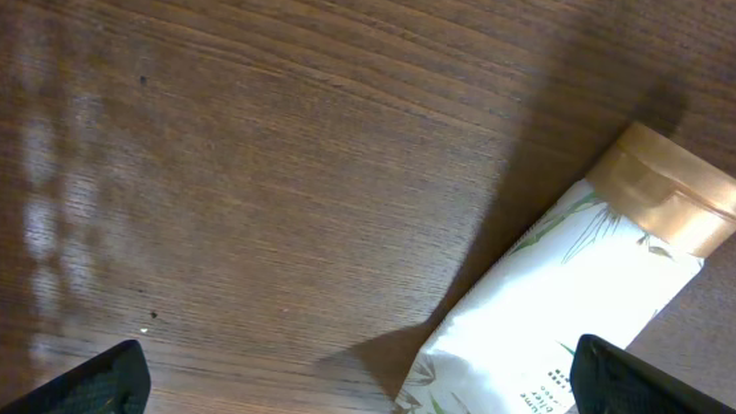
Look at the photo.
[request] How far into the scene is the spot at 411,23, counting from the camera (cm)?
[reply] roughly 15.2 centimeters
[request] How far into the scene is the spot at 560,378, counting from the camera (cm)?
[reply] roughly 17.6 centimeters
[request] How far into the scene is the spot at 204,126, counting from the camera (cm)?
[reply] roughly 16.6 centimeters
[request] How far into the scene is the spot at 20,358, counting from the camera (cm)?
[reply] roughly 21.4 centimeters
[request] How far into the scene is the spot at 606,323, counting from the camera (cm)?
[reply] roughly 15.9 centimeters
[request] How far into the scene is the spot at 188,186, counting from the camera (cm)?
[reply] roughly 17.6 centimeters
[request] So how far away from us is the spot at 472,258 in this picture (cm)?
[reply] roughly 19.7 centimeters
